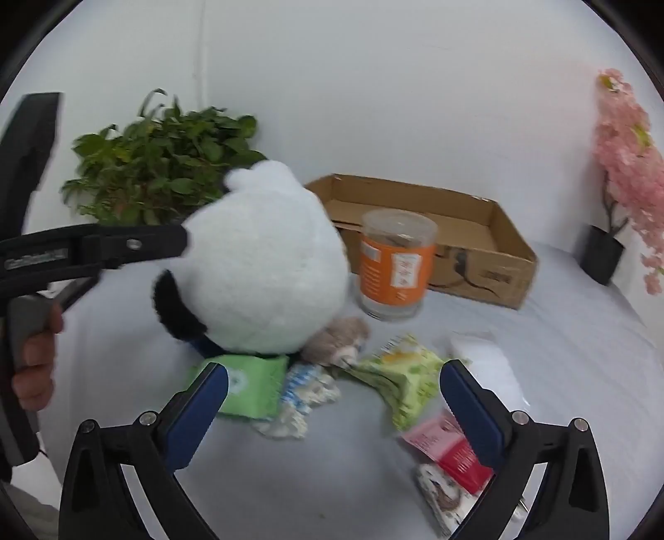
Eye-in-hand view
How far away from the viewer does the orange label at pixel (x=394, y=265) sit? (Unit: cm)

25.5 cm

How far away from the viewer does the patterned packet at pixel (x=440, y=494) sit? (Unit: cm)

12.7 cm

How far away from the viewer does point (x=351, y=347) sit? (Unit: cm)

21.0 cm

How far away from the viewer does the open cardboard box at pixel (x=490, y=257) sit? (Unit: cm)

28.9 cm

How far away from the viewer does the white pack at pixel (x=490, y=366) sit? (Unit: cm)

21.6 cm

